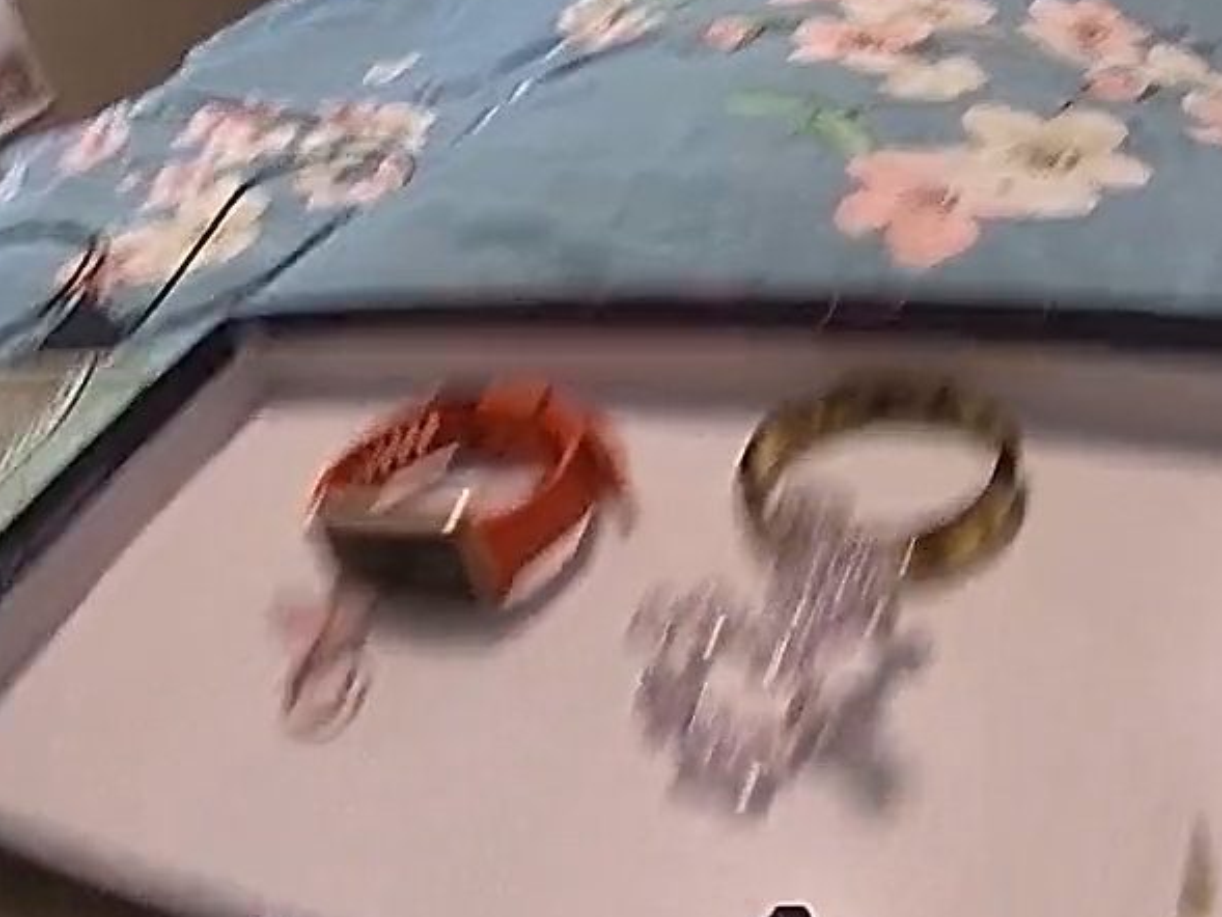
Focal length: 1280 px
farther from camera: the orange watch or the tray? The orange watch
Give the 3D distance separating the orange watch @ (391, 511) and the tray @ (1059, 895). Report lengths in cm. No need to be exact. 16 cm
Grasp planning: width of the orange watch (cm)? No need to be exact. 7 cm
